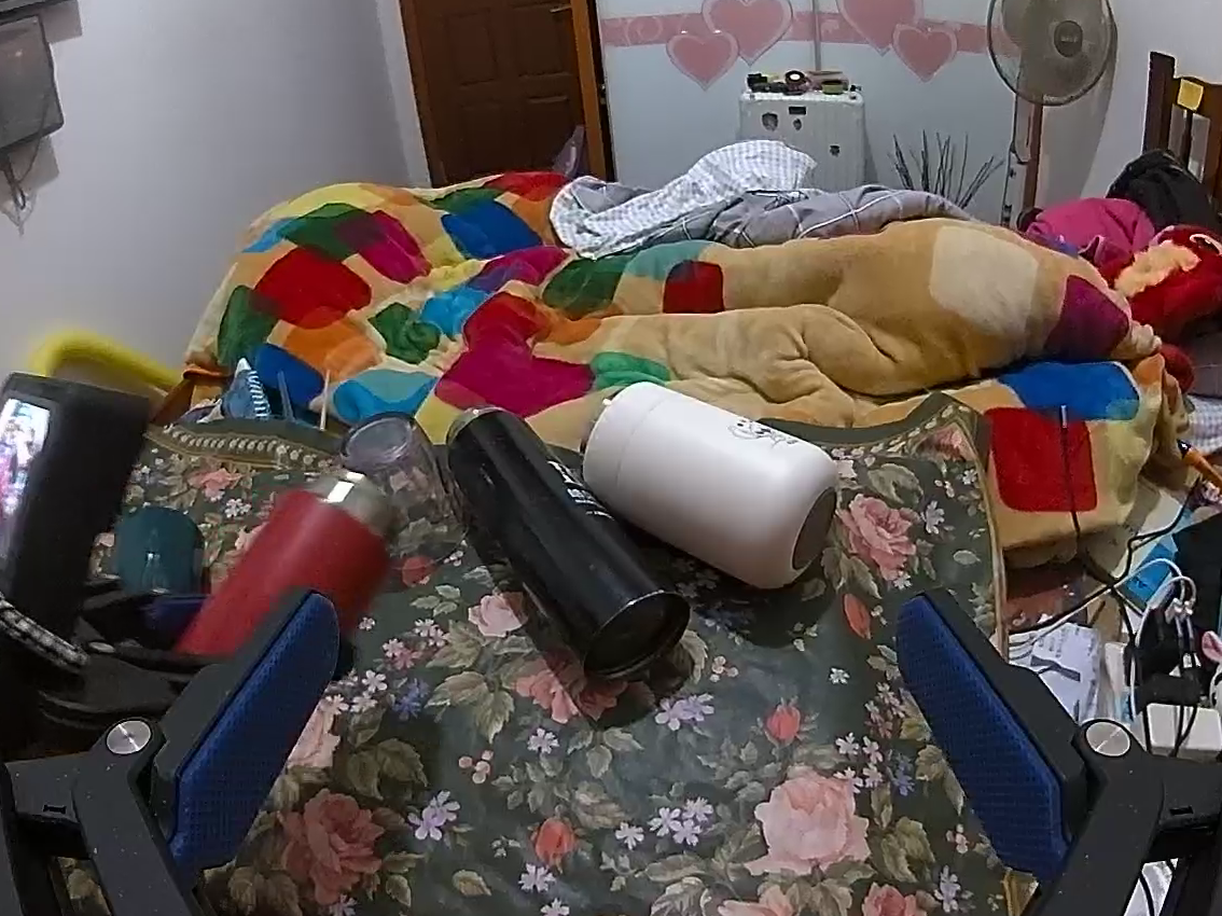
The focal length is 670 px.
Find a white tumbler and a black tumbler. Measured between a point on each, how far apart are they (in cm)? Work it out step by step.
White tumbler: at (736, 493), depth: about 33.5 cm
Black tumbler: at (568, 551), depth: about 33.3 cm
Gap in the image plane: about 9.0 cm
Depth gap = 33.5 - 33.3 = 0.2 cm
Distance = sqrt(gap in the image plane^2 + depth gap^2) = sqrt(9.0^2 + 0.2^2) = 9.0 cm
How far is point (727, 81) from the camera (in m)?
1.966
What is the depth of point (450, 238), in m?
1.078
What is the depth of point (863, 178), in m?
1.739
